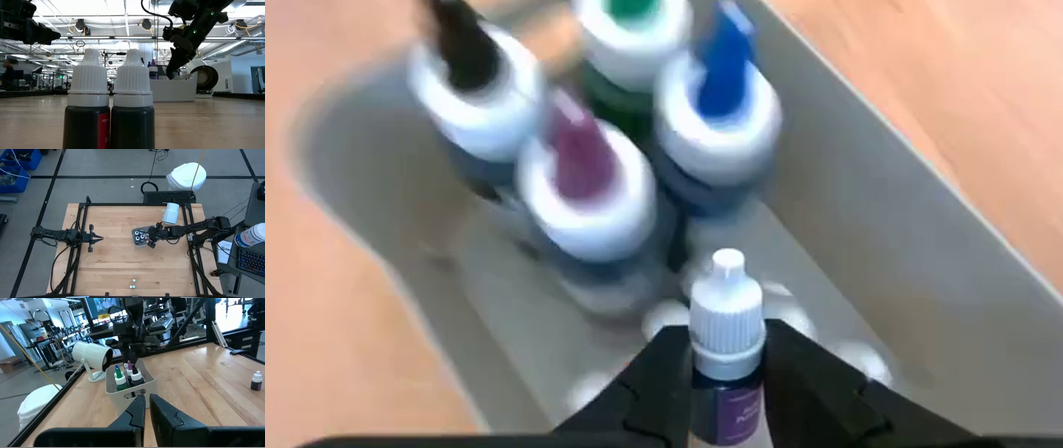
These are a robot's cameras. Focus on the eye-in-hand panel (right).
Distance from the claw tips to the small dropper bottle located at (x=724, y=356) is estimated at 0.018 m.
